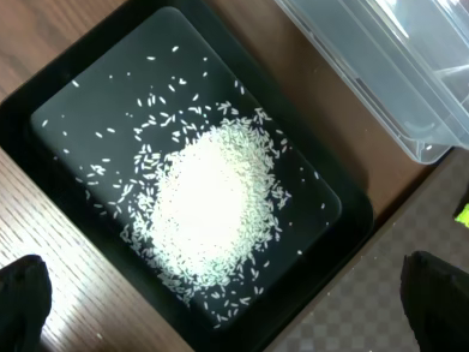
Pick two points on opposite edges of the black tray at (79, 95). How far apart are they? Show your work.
Actual size ≈ 29.2 cm
Edge pixels: (74, 44), (313, 296)
Size in the image = sqrt((313 - 74)^2 + (296 - 44)^2) = 347 px
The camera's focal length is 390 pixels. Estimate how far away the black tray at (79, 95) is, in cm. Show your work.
Distance = focal length * actual size / size in the image = 390 * 29.2 / 347 = 32.8 cm
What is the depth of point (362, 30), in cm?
29.8
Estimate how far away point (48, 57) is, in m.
0.33
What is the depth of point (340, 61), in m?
0.36
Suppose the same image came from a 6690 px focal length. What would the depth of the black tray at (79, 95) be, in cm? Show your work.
Distance = focal length * actual size / size in the image = 6690 * 29.2 / 347 = 563.0 cm
